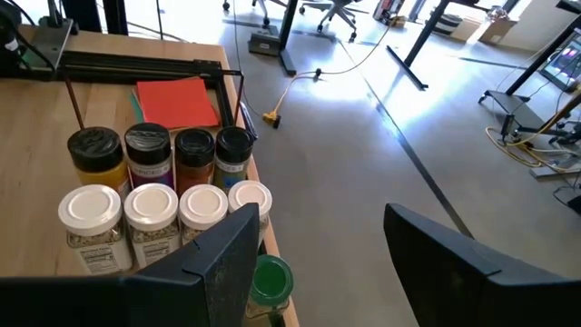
Query: Which way should the gripper move sideways to bump into the pale lid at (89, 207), right or left, from the camera's view?
Result: left
Query: From the camera's view, to sweep the white-lidded spice jar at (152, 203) away from the gripper, do you sweep to the right?
Result: no
